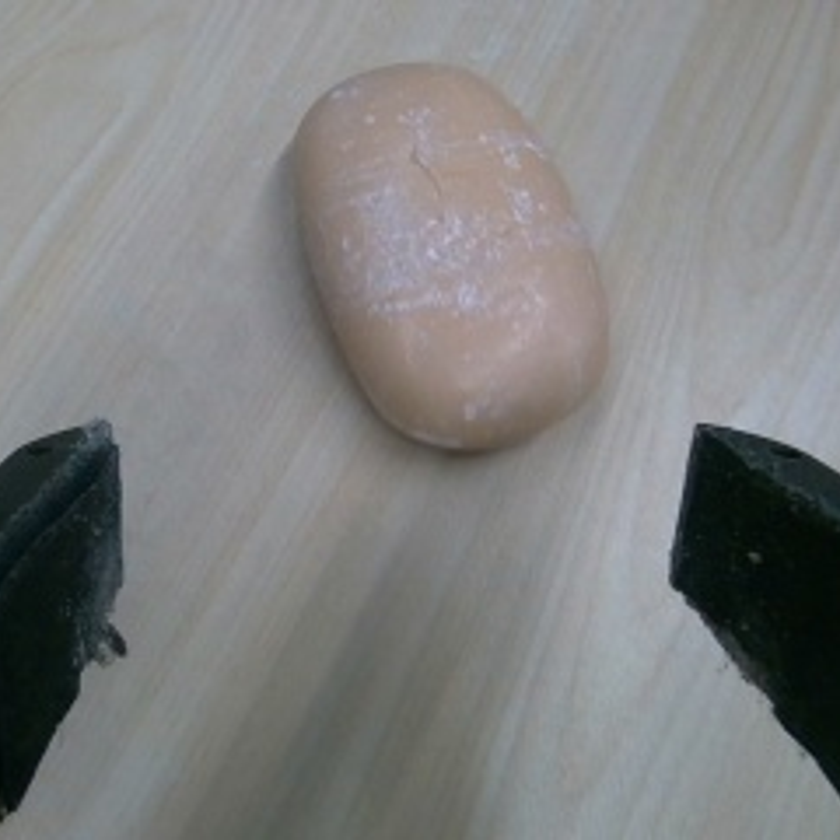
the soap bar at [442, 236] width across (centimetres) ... 5.6
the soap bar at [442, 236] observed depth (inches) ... 6.0
